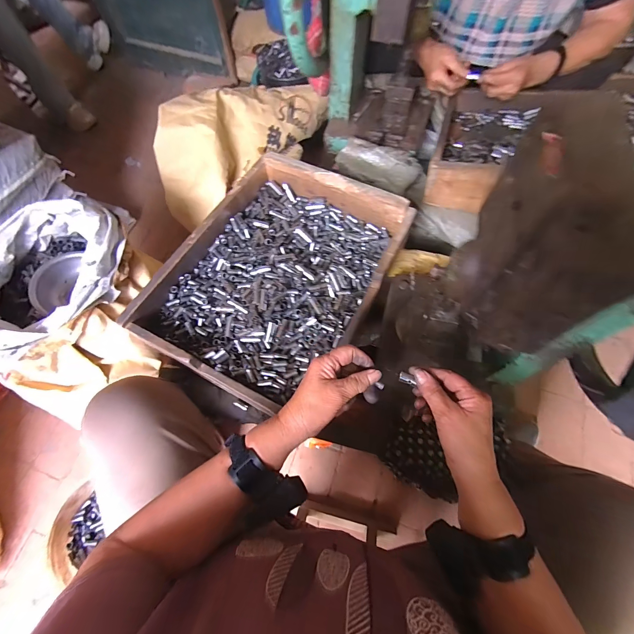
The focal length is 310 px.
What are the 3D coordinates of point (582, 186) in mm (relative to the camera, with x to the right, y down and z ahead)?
(184, -90, 225)

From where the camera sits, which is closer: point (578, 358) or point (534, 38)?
point (578, 358)

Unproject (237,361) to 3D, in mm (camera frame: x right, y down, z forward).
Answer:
(-139, 77, 536)

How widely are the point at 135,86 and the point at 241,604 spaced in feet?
6.791

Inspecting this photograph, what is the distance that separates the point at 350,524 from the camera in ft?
2.460

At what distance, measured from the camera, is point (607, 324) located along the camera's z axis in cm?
33.1

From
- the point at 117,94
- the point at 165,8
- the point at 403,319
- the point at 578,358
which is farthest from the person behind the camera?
the point at 117,94

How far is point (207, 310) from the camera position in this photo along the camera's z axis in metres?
0.566

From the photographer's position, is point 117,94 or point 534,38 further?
point 117,94

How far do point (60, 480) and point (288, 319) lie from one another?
2.569 ft

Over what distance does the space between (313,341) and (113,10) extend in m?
1.747

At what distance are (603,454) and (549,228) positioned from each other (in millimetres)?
876

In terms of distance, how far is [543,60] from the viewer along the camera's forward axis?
0.659 meters

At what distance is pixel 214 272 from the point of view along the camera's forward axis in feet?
1.990

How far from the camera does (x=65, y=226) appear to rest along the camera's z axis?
649mm

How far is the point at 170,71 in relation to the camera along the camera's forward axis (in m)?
1.477

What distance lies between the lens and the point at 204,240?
60.2 cm

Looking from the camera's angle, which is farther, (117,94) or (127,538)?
(117,94)

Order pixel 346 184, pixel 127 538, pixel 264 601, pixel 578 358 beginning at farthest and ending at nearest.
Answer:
pixel 346 184
pixel 578 358
pixel 127 538
pixel 264 601

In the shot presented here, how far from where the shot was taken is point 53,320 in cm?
52.7

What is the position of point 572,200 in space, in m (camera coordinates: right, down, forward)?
(0.180, -0.082, 0.228)

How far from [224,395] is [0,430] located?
0.816 metres

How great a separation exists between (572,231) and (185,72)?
1822mm
